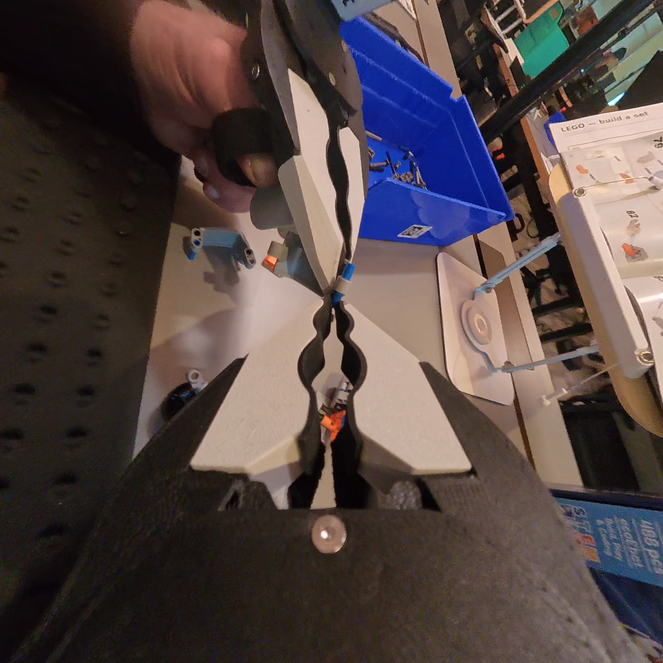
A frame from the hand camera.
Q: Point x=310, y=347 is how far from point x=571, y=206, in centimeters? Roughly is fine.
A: about 39 cm
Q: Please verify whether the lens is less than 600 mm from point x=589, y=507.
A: yes
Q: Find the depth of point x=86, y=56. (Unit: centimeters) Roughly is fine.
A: about 17 cm
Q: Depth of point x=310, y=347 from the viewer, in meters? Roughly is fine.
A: about 0.10 m
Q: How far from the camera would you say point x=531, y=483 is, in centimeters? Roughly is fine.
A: about 6 cm
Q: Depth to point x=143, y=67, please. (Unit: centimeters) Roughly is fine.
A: about 17 cm
